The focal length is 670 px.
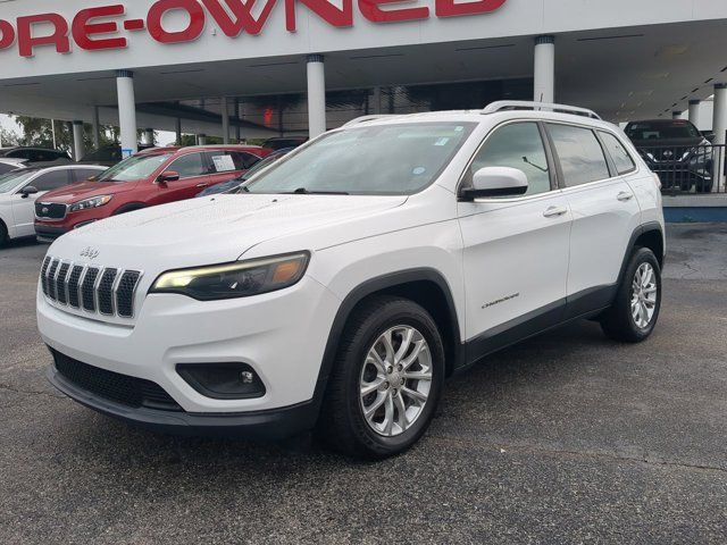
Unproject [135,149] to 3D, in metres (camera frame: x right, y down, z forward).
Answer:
(-5.77, -3.12, 16.88)

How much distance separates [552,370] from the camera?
4488 millimetres

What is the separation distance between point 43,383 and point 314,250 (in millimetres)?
2628

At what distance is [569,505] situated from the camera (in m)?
2.73

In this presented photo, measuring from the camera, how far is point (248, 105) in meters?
25.0

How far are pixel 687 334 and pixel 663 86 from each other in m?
19.9

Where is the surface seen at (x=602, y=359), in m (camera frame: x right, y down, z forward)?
(1.69, 0.62, 4.72)

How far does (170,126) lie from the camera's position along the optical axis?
107 ft

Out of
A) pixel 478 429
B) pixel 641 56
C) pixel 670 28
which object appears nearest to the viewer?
pixel 478 429

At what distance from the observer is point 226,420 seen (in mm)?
2648

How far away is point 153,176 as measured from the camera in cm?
1021

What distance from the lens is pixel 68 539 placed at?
2.54 meters

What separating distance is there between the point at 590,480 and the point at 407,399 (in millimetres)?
904

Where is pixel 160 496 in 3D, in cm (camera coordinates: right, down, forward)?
(-87, 96, 286)

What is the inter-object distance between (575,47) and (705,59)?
438 cm

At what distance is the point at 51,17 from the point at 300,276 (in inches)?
641

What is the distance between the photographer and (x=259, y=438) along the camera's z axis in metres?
2.69

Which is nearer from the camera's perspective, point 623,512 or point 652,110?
point 623,512

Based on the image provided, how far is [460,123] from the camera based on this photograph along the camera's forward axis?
12.8 feet

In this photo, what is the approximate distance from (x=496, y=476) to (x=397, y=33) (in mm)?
12432

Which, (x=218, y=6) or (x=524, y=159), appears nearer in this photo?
(x=524, y=159)

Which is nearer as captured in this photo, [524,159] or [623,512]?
[623,512]

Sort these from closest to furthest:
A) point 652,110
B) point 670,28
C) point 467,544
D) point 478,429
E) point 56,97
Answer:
point 467,544, point 478,429, point 670,28, point 56,97, point 652,110
